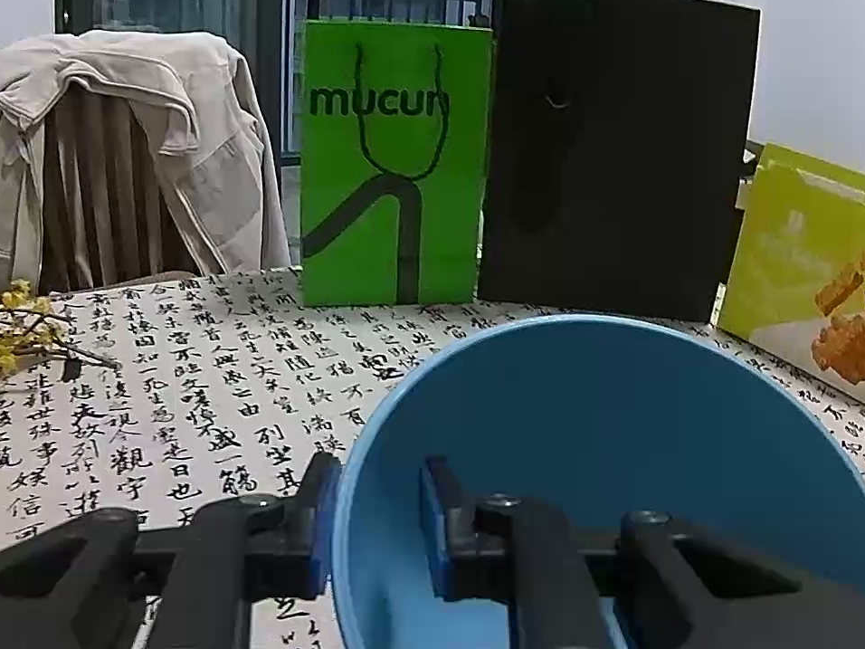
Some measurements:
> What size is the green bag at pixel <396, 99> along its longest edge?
10.9 inches.
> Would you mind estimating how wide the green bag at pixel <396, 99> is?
6.9 inches.
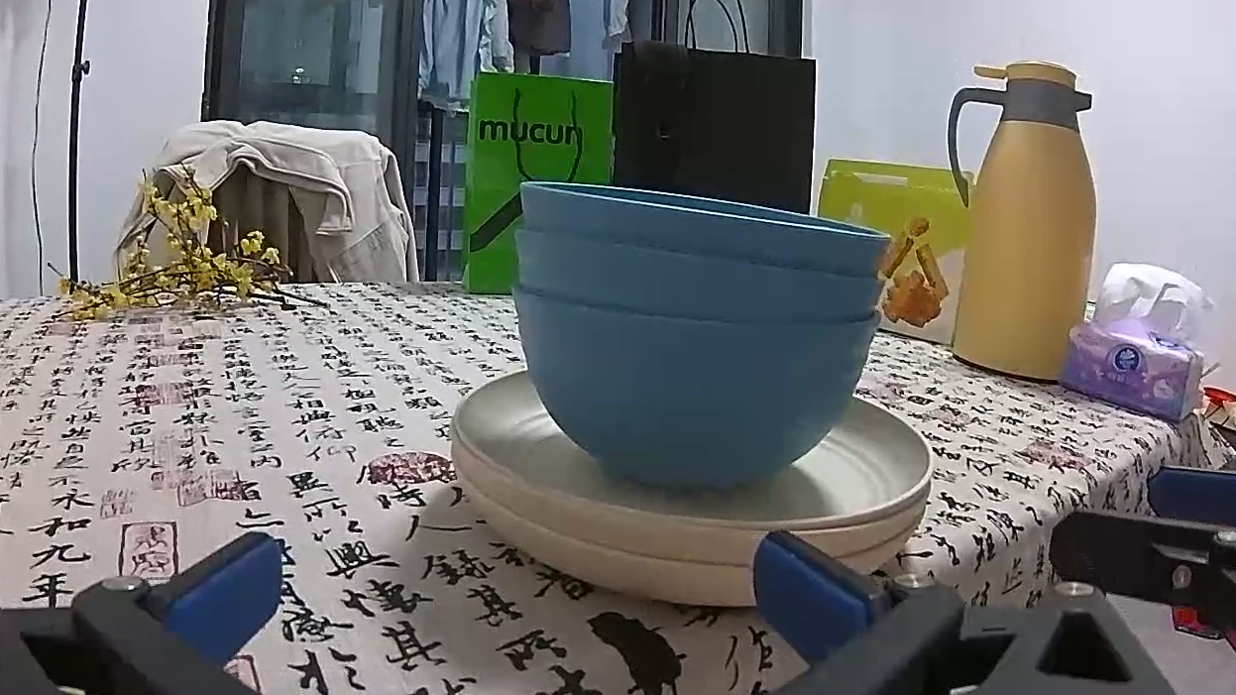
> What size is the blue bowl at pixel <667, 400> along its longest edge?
4.8 inches.
